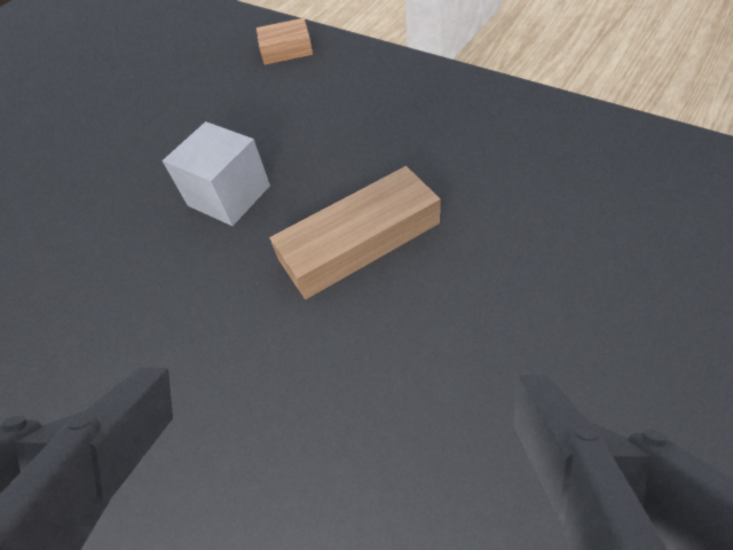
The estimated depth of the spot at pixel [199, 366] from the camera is 35.5 cm.
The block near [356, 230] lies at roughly 37.5 cm from the camera.
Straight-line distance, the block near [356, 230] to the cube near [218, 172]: 11.8 cm.
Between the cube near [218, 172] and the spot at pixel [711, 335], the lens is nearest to the spot at pixel [711, 335].
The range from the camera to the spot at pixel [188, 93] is 54.7 cm.
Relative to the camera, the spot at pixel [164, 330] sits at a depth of 37.5 cm.
